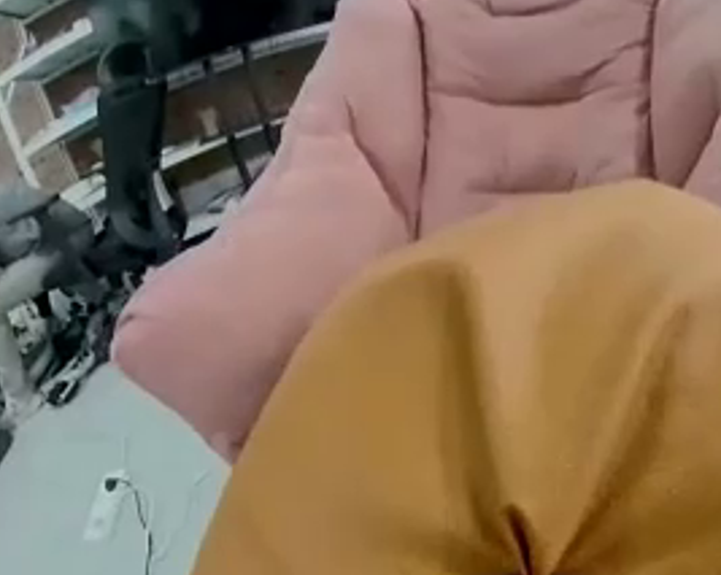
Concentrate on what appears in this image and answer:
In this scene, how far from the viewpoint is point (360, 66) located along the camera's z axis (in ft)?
2.014

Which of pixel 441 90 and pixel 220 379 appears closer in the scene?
pixel 220 379

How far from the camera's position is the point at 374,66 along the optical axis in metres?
0.617

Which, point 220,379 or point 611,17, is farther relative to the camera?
point 611,17

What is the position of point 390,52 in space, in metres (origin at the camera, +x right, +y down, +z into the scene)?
(0.023, -0.356, 0.625)

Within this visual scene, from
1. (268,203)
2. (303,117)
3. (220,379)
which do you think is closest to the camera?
(220,379)

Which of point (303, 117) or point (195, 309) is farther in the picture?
point (303, 117)

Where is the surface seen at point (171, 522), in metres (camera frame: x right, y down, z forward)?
(-0.522, 0.548, 0.983)

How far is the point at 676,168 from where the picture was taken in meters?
0.417

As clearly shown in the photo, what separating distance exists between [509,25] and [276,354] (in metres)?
0.557

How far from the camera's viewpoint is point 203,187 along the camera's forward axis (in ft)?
9.930

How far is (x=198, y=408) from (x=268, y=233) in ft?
0.609

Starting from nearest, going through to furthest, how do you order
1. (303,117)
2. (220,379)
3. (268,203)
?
1. (220,379)
2. (268,203)
3. (303,117)

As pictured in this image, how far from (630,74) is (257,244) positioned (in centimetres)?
53.4

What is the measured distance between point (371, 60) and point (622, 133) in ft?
1.234

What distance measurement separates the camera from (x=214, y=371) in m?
0.358

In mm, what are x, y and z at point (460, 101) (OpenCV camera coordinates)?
(133, -289, 617)

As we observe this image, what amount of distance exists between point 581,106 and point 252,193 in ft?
1.490

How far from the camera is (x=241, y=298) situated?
1.282ft

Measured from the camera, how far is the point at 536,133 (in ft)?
1.845

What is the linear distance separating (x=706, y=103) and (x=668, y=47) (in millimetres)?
124

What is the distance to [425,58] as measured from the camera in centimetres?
64.0

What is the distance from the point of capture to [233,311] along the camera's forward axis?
1.250 ft
